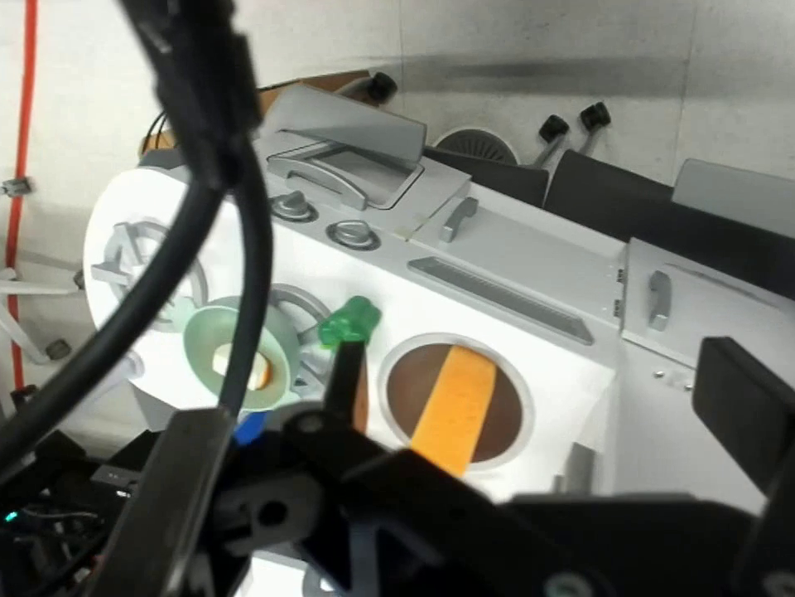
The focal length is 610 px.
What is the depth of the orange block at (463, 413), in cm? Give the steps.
True size ≈ 5.5 cm
Edges: (429, 398), (483, 422)
Apparent size = sqrt((483 - 429)^2 + (422 - 398)^2) = 59 px
Depth = focal length * true size / apparent size = 610 * 5.5 / 59 = 56.9 cm
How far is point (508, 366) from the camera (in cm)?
58.1
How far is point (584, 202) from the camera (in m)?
0.928
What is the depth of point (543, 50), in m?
1.305
